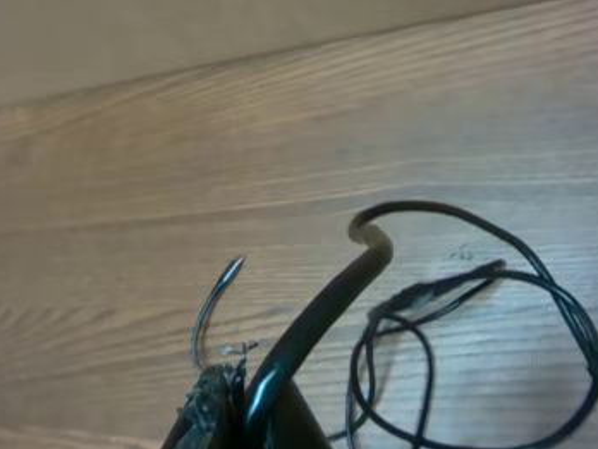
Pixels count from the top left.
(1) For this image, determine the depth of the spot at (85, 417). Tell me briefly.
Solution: Measured from the camera, the spot at (85, 417) is 546 mm away.
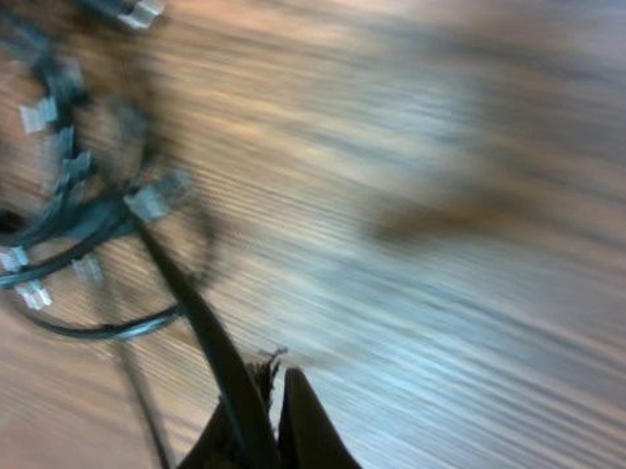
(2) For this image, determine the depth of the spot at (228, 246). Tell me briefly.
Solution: Measured from the camera, the spot at (228, 246) is 144 mm away.
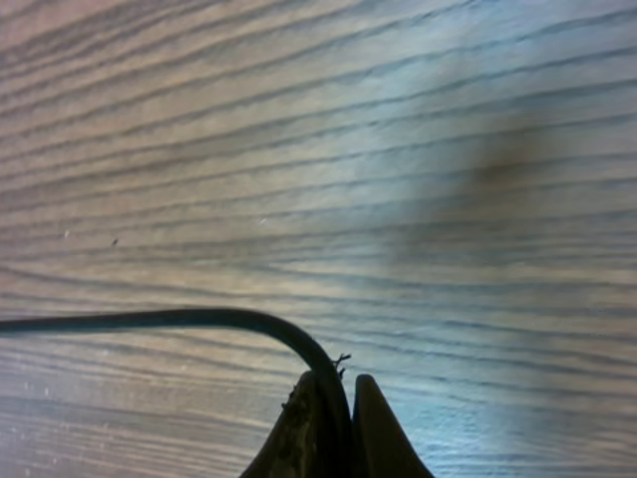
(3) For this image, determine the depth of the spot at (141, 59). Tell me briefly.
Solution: Measured from the camera, the spot at (141, 59) is 160 mm away.
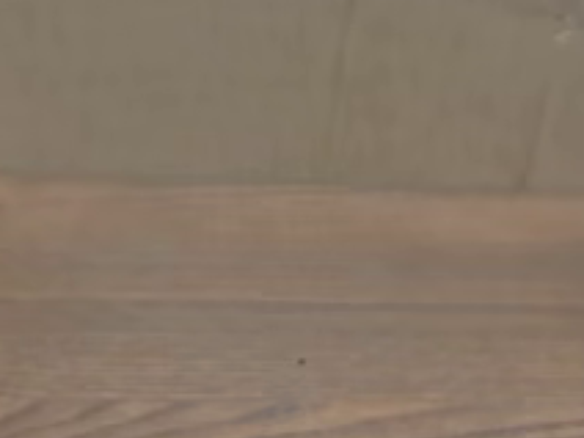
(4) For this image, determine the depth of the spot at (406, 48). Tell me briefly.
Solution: Measured from the camera, the spot at (406, 48) is 618 mm away.
